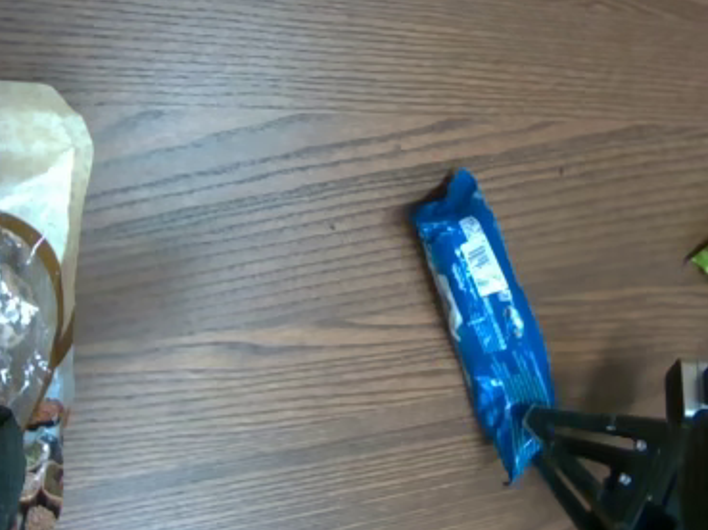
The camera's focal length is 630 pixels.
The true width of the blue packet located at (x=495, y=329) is 4.9 cm.
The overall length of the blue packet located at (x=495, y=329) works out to 17.8 cm.
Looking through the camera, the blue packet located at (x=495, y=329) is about 37.3 cm away.
